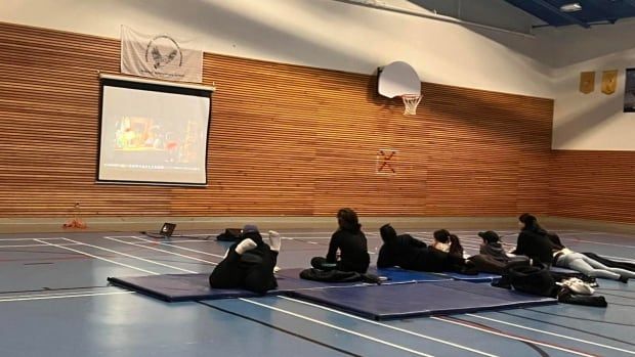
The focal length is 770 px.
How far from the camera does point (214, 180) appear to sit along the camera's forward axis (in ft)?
63.8

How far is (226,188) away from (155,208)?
204cm

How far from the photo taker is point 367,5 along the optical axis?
21.9m

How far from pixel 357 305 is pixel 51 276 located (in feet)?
14.5

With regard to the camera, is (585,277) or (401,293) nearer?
(401,293)

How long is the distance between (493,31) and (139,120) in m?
12.5

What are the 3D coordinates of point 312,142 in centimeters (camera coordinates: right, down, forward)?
(-13, -99, 2116)

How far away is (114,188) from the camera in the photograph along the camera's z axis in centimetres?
1775

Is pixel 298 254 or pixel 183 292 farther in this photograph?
pixel 298 254

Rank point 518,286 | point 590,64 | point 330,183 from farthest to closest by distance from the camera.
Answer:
point 590,64 > point 330,183 > point 518,286

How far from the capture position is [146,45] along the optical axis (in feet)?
59.0

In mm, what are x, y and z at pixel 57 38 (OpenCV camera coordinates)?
(-5652, -3054, 16734)

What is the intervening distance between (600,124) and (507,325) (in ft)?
61.0

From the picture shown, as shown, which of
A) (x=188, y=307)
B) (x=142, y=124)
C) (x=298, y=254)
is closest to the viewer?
(x=188, y=307)

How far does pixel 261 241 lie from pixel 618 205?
18.3 meters

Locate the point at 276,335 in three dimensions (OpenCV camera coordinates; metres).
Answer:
(-0.40, 1.53, 7.49)

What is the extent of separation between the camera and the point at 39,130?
16.6 metres

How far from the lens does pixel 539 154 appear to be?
2655 cm

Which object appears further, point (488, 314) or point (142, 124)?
point (142, 124)

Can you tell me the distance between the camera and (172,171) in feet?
61.2

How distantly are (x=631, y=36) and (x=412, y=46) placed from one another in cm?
747

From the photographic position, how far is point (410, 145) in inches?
914

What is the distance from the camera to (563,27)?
26.6m
